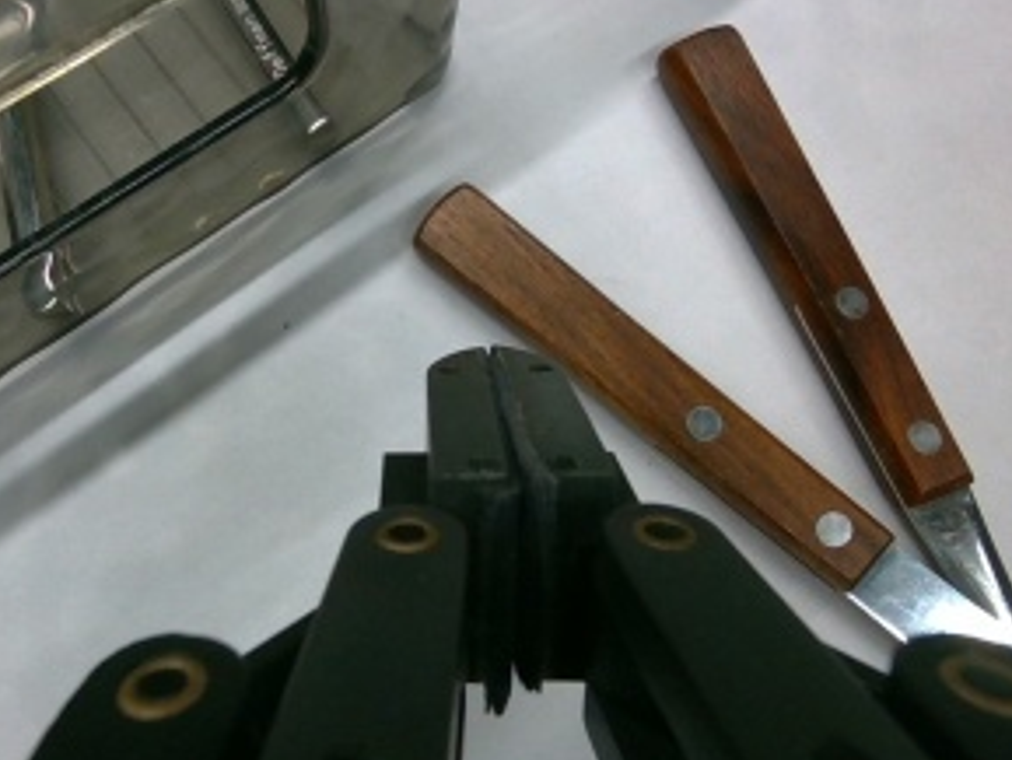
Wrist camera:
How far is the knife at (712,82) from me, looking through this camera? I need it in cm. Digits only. 14.7
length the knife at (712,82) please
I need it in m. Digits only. 0.120
